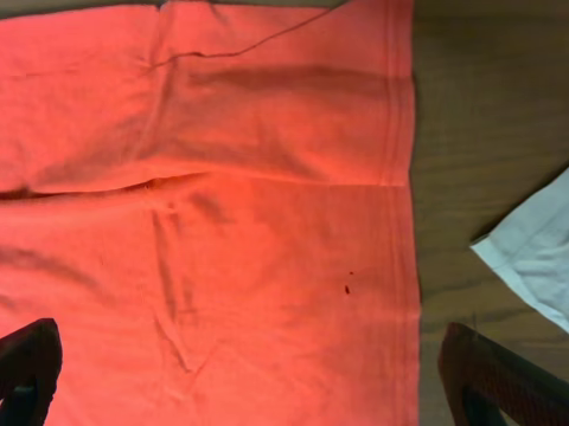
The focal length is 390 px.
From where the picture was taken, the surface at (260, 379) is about 0.27 meters away.
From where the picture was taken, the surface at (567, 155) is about 0.24 meters away.
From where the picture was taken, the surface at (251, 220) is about 0.26 meters away.
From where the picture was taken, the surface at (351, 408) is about 0.27 meters away.
